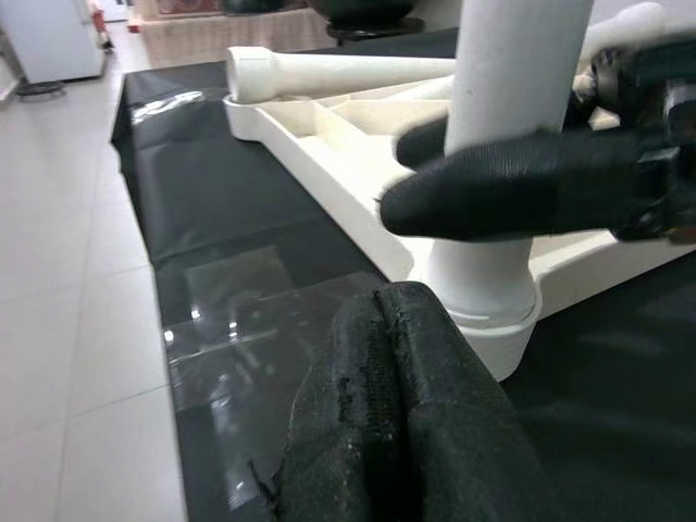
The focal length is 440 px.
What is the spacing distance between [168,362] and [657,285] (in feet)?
0.855

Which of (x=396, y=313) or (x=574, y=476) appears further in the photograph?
(x=574, y=476)

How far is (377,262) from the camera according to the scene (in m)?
0.255

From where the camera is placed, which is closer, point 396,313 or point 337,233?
point 396,313

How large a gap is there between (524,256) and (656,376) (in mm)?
96

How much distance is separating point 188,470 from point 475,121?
161mm

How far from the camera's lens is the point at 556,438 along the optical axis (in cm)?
17.0

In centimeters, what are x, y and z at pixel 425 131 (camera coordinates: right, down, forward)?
(2.8, -5.4, 17.6)

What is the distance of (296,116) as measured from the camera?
0.406 metres

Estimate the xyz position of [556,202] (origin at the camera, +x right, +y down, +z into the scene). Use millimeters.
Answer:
(50, -15, 108)

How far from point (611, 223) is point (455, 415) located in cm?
7.8

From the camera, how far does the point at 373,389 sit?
2.49 inches

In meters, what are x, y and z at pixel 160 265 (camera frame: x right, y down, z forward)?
(-0.120, 0.000, 0.271)

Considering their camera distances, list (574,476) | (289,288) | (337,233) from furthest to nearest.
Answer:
1. (337,233)
2. (289,288)
3. (574,476)

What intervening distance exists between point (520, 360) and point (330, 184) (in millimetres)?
159

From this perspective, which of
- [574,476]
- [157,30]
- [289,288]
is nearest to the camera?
[574,476]

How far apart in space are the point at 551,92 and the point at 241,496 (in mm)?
165

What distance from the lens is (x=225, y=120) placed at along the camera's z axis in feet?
1.514

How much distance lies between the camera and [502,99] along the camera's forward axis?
0.122 meters

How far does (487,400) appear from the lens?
0.202 ft

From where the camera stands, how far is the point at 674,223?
0.108 m

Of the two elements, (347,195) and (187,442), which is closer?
(187,442)

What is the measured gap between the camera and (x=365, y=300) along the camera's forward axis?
0.282 ft
